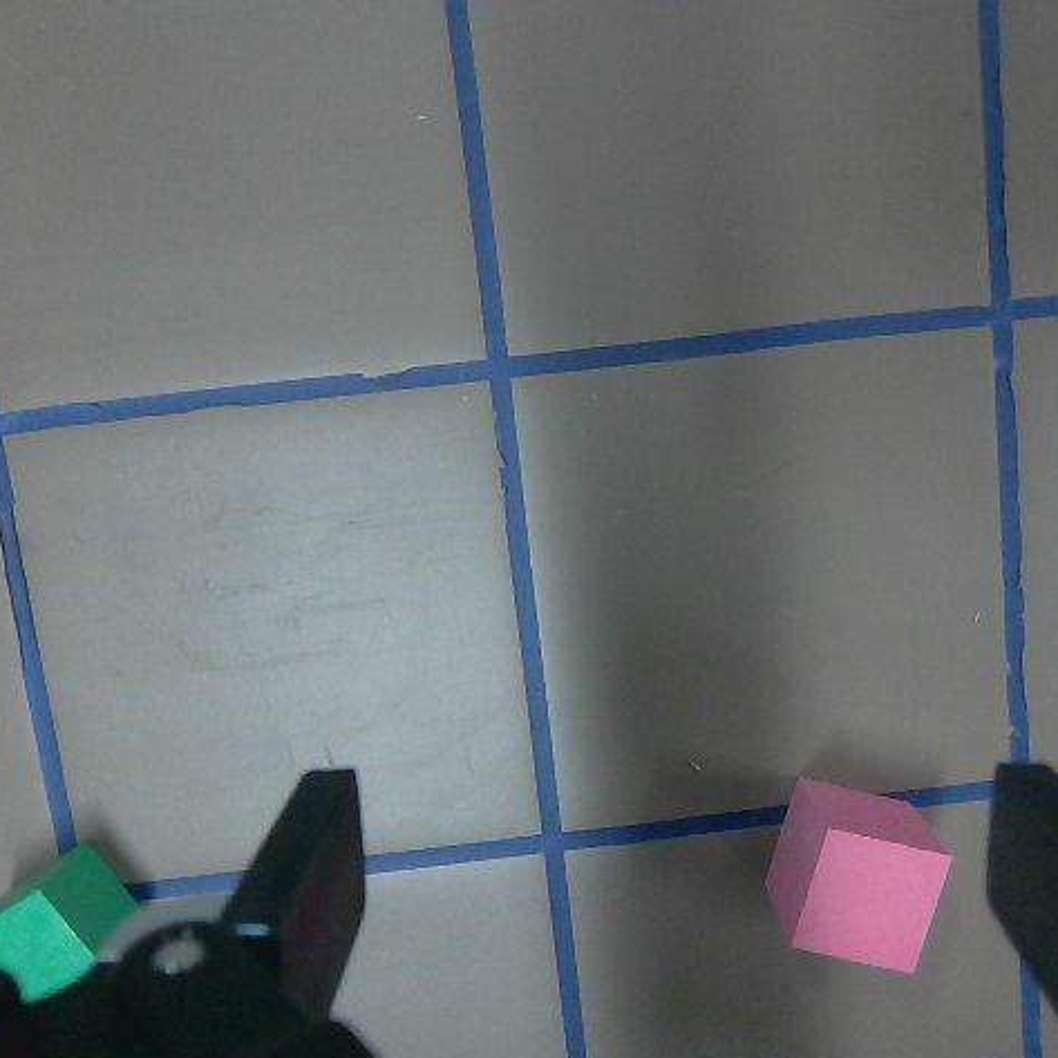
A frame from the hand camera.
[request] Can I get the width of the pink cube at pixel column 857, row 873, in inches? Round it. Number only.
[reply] 3
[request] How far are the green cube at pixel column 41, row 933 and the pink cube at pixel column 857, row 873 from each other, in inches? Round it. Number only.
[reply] 15
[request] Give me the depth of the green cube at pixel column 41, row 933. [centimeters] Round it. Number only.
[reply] 47
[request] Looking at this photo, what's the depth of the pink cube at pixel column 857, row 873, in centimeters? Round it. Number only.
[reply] 47
